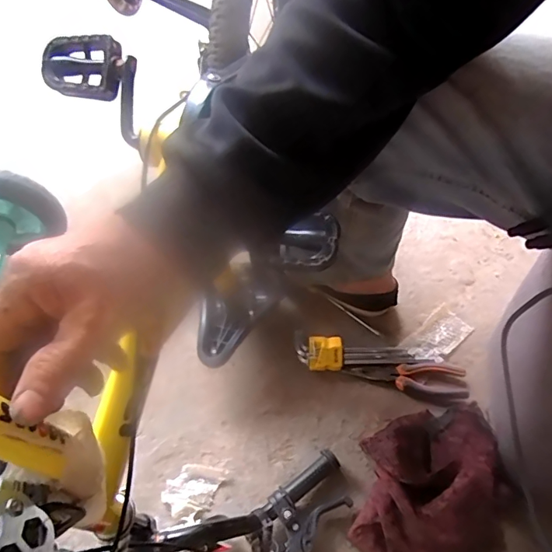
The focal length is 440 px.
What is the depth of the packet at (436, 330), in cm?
74.3
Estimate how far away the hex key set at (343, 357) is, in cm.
71.4
